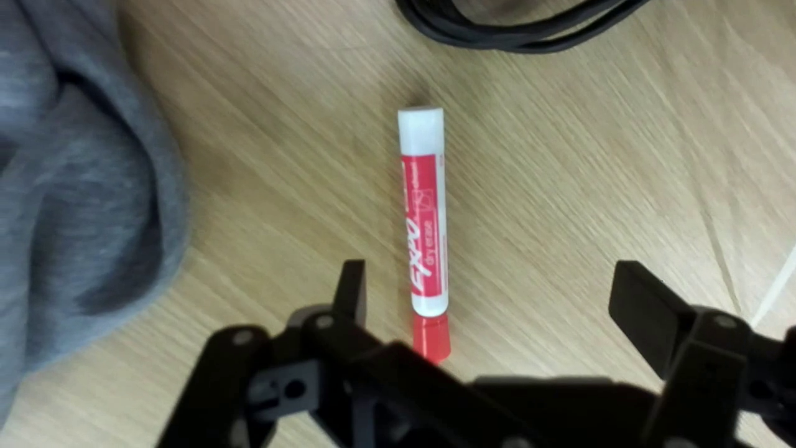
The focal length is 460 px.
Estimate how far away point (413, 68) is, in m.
0.186
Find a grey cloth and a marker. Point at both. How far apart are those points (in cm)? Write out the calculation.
Grey cloth: at (92, 188), depth: about 13.8 cm
Marker: at (421, 122), depth: about 17.6 cm
Offset in the image plane: about 10.5 cm
Depth offset = 17.6 - 13.8 = 3.8 cm
Distance = sqrt(offset in the image plane^2 + depth offset^2) = sqrt(10.5^2 + 3.8^2) = 11.2 cm
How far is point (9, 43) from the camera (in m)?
0.115
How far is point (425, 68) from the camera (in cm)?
18.7
